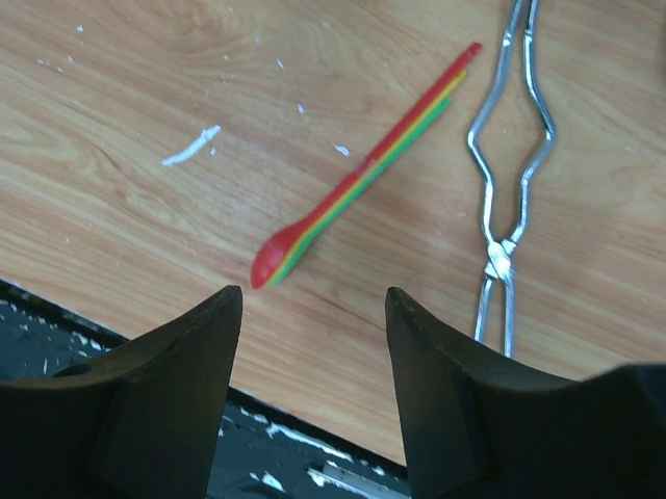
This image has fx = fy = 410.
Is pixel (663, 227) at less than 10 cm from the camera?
No

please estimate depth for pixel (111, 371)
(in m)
0.074 m

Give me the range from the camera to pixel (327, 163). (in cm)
18.5 cm

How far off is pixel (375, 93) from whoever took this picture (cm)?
17.5 cm

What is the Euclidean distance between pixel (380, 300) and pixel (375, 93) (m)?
0.095 m

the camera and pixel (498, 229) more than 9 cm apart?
Yes

